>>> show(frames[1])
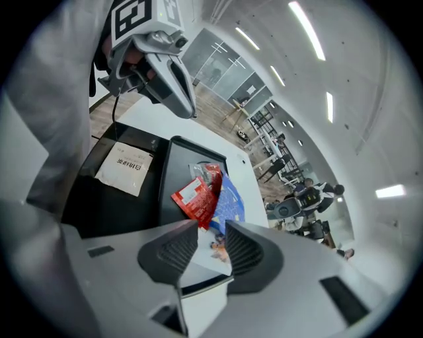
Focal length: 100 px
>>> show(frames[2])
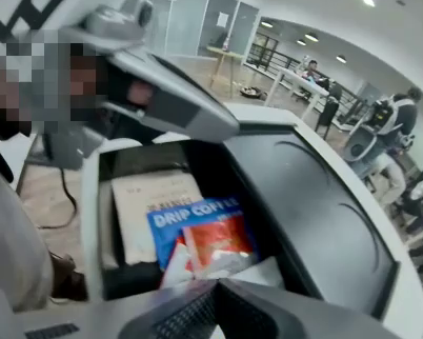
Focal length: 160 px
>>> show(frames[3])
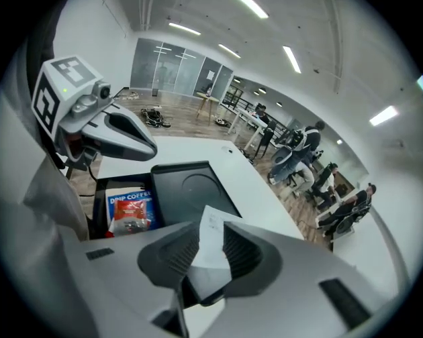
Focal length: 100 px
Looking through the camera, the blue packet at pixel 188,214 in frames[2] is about fourteen centimetres away.
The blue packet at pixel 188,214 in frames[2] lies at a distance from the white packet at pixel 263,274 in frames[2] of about eight centimetres.
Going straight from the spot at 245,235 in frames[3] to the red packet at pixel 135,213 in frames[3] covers nineteen centimetres.
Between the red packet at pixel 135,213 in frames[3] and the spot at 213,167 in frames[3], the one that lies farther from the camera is the spot at 213,167 in frames[3].
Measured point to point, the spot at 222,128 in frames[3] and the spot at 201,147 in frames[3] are two hundred sixty-seven centimetres apart.
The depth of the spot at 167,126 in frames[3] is one hundred ninety-two centimetres.
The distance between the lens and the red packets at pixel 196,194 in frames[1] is fourteen centimetres.
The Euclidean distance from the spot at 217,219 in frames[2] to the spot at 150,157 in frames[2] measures nine centimetres.
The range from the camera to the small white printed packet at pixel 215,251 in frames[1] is eleven centimetres.
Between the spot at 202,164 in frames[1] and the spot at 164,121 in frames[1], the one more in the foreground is the spot at 202,164 in frames[1].
